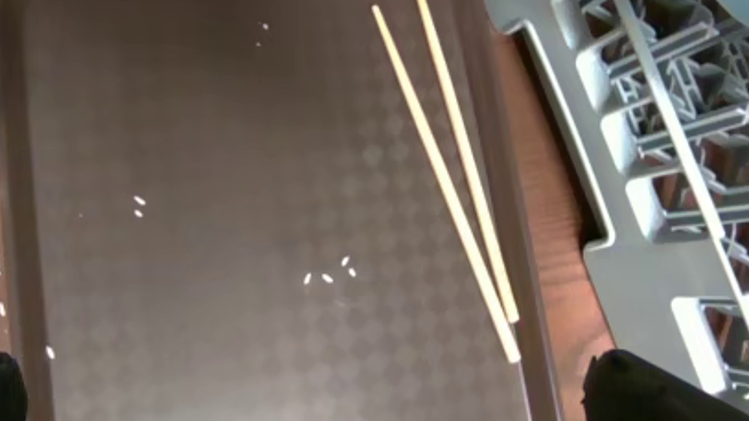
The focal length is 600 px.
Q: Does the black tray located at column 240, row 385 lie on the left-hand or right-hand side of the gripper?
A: left
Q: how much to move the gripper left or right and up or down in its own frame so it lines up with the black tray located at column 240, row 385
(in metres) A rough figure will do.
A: left: 0.04 m; down: 0.18 m
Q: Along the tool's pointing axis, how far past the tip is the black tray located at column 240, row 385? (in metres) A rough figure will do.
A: 0.17 m
